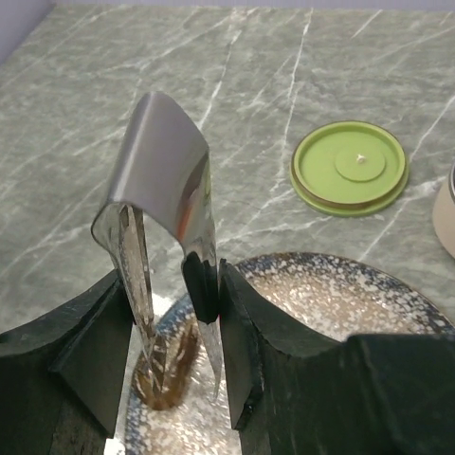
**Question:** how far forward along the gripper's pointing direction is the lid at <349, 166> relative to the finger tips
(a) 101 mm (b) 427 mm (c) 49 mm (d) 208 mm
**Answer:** (d)

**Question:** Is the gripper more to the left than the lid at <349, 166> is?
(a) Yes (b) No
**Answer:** (a)

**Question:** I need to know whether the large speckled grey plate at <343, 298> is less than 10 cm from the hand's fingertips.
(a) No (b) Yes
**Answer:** (a)

